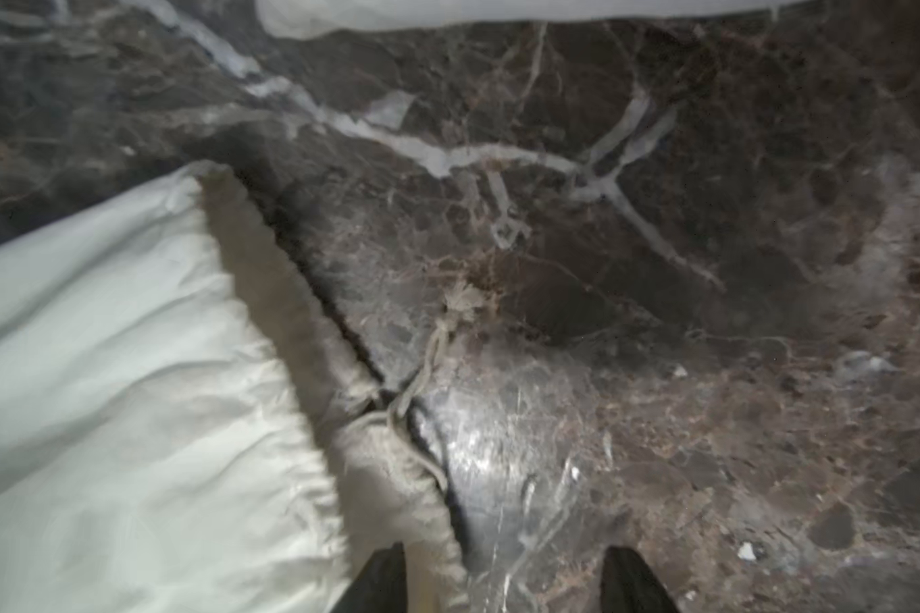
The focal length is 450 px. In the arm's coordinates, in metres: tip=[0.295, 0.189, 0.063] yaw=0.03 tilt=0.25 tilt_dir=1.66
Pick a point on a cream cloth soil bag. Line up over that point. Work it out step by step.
Cream cloth soil bag: pixel (115, 536)
Going straight down, the gripper lands at: (503, 442)
Offset right in the image ≈ -0.101 m
Offset up in the image ≈ -0.011 m
Image right, in the arm's axes = (cos(yaw), sin(yaw)) = (cos(0.03), sin(0.03)) = (1.000, 0.030)
Image up, in the arm's axes = (-sin(yaw), cos(yaw)) = (-0.030, 1.000)
Move = offset right * image right + offset up * image up = -0.101 * (1.000, 0.030) + (-0.011) * (-0.030, 1.000) = (-0.101, -0.014) m
New position = tip + move = (0.295, 0.189) + (-0.101, -0.014) = (0.194, 0.175) m
Length of the move = sqrt((-0.101)^2 + (-0.014)^2) = 0.102 m
Lined up before the move (within 0.02 m)? 0.102 >= 0.02, so no
